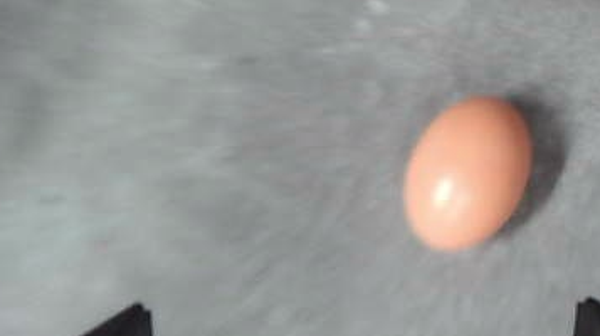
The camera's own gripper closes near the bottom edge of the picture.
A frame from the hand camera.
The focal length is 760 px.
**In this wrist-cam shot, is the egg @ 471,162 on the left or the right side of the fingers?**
right

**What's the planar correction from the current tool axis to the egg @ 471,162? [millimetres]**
right by 38 and down by 30

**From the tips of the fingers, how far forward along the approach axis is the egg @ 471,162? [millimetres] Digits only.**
142

